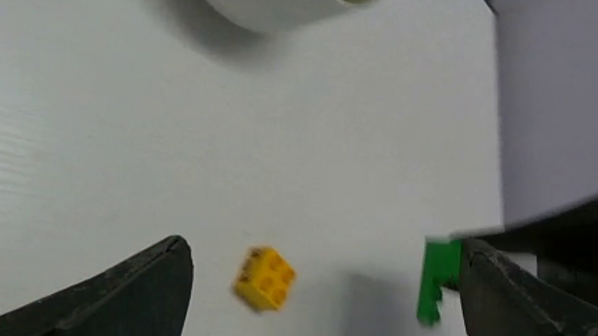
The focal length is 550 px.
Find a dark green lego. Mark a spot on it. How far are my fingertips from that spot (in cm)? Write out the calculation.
Where the fingertips would meet: pixel (322, 250), depth ≈ 14.9 cm
Dark green lego: pixel (441, 268), depth ≈ 40.6 cm
Forward = object depth - fingertip depth = 40.6 - 14.9 = 25.7 cm
Right of the fingertips ≈ 7.9 cm
Down from the fingertips ≈ 4.2 cm
Total distance = √(forward² + right² + down²) = √(25.7² + 7.9² + 4.2²) = 27.2 cm
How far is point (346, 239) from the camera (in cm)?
47.3
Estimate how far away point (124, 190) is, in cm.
29.8
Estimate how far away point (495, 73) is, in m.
0.882
